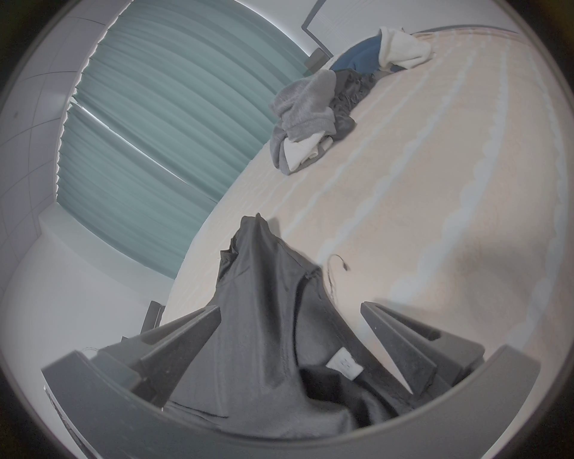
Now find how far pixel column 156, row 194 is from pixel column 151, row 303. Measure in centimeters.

151.1 cm

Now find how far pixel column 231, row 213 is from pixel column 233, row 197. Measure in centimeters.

21.8 cm

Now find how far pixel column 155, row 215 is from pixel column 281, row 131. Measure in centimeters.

193.4 cm

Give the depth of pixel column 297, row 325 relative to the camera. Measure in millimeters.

121 mm

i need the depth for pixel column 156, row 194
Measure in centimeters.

136.9 cm

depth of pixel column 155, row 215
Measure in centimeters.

149.2 cm

